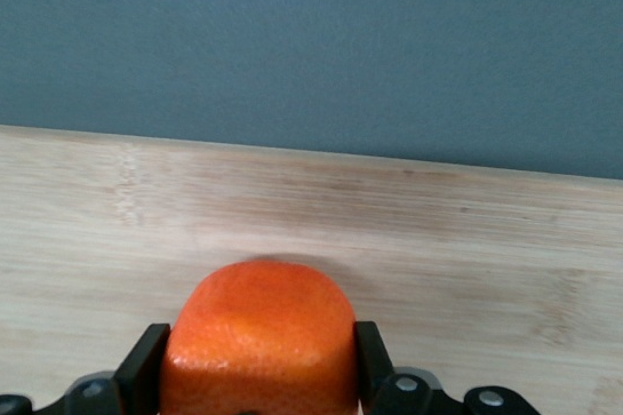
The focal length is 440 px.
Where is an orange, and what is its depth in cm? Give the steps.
Pixel: (258, 388)
Edges: (164, 361), (356, 361)
Apparent size = 356 - 164 = 192 px
Actual size ≈ 6.0 cm
Distance from the camera = focal length * actual size / apparent size = 440 * 6.0 / 192 = 13.8 cm
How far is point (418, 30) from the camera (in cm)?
16.9
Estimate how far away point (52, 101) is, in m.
0.184
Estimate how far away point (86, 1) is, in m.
0.172
